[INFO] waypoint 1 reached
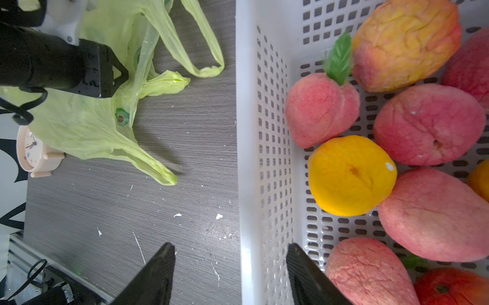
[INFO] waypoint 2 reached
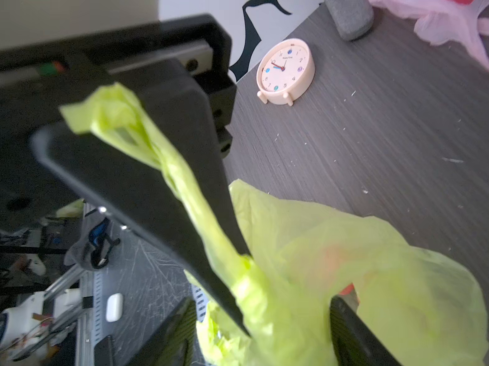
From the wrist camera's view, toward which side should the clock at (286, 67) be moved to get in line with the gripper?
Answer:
left
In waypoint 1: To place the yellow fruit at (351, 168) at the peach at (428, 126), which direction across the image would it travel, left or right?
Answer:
right
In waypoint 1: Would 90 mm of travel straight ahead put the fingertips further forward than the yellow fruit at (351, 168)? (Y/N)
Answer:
Y
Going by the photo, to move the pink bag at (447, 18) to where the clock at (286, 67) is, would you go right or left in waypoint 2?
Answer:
left
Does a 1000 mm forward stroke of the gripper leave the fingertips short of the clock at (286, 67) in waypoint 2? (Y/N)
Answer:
N
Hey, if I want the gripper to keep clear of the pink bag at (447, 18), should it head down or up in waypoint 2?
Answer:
down
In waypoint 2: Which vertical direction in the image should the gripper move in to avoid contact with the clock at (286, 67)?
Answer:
down
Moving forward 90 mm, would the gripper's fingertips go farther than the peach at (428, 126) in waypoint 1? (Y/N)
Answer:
Y
